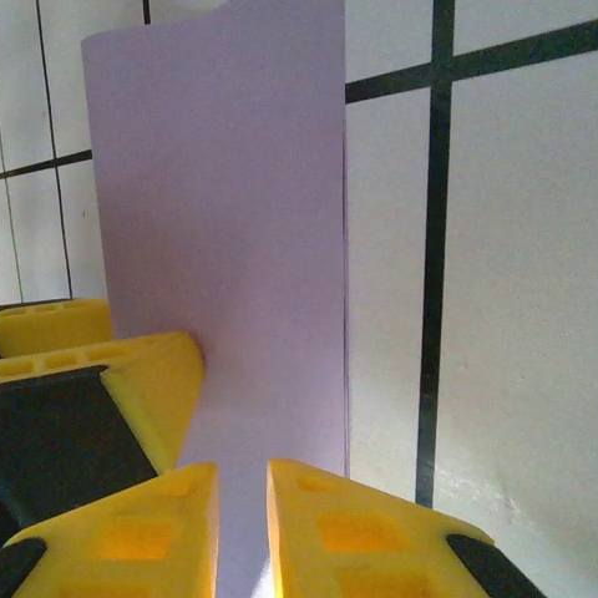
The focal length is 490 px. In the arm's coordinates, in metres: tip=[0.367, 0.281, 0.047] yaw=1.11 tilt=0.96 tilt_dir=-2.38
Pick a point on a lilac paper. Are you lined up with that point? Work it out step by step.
Lilac paper: at (218, 109)
Where the gripper would land if lowered straight down: (358, 436)
Gap right in the image ≈ -0.046 m
Gap up in the image ≈ 0.079 m
Image right, in the arm's axes = (cos(yaw), sin(yaw)) = (cos(1.11), sin(1.11)) = (0.445, 0.896)
Image up, in the arm's axes = (-sin(yaw), cos(yaw)) = (-0.896, 0.445)
Move = gap right * image right + gap up * image up = -0.046 * (0.445, 0.896) + 0.079 * (-0.896, 0.445) = (-0.091, -0.006) m
New position = tip + move = (0.367, 0.281) + (-0.091, -0.006) = (0.276, 0.275) m
Length of the move = sqrt((-0.091)^2 + (-0.006)^2) = 0.091 m
Lined up (within 0.02 m)? 0.091 >= 0.02, so no
